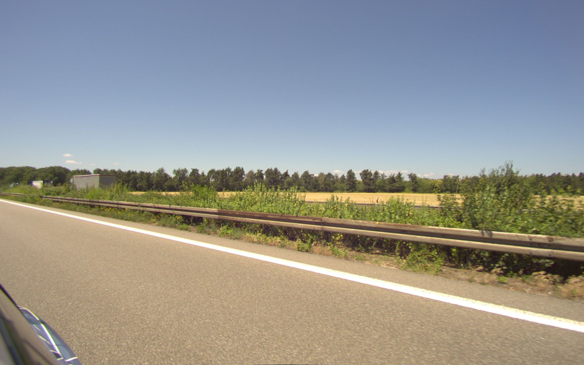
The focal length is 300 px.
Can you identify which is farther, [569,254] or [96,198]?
[96,198]

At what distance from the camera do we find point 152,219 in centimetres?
1208

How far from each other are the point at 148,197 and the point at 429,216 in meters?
13.0

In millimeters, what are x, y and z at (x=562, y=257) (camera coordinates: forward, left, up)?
(4328, -3919, -1051)

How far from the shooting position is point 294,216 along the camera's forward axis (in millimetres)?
7395

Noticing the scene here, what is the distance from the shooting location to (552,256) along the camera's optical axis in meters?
4.61

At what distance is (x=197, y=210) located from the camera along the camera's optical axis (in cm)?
1024

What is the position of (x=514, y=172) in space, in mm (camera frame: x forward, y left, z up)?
(23978, -17955, 708)

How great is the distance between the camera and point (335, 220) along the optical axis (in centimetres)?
669

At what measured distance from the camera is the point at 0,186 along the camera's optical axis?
163ft

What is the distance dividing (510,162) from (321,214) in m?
22.7

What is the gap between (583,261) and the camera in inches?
165

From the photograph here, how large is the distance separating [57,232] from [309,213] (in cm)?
825

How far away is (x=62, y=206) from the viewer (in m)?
21.3

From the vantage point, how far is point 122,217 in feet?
43.7

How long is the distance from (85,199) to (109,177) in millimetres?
35721

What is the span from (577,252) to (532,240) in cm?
49

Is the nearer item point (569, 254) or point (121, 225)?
point (569, 254)

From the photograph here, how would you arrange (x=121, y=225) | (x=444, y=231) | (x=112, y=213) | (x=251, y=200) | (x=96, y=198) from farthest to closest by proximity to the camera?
(x=96, y=198), (x=112, y=213), (x=121, y=225), (x=251, y=200), (x=444, y=231)

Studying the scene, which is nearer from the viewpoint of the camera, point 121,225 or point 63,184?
point 121,225

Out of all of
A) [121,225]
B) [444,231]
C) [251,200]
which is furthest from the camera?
[121,225]

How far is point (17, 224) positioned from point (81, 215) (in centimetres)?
348

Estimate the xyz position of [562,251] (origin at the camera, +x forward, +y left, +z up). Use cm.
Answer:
(426, -387, -96)
